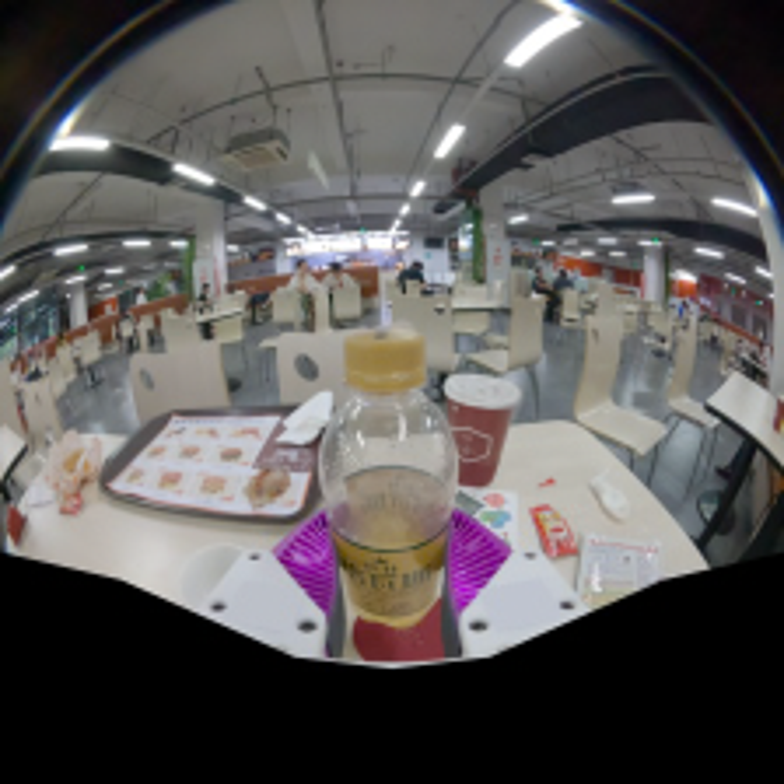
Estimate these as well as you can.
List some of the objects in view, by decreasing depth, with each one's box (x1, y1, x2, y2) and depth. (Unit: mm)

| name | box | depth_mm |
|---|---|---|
| beige chair | [332, 287, 364, 322] | 3873 |
| beige chair | [270, 287, 301, 329] | 3599 |
| beige chair | [214, 315, 248, 371] | 2940 |
| beige chair | [161, 315, 203, 354] | 1883 |
| beige chair | [466, 298, 546, 420] | 1699 |
| beige chair | [396, 298, 462, 388] | 1593 |
| beige chair | [574, 315, 665, 483] | 1217 |
| beige chair | [276, 329, 350, 406] | 711 |
| beige chair | [130, 343, 231, 424] | 676 |
| white crumpled napkin | [276, 392, 332, 444] | 484 |
| brown serving tray | [98, 406, 322, 522] | 433 |
| red paper cup | [444, 374, 522, 486] | 320 |
| red ketchup packet | [528, 504, 578, 560] | 274 |

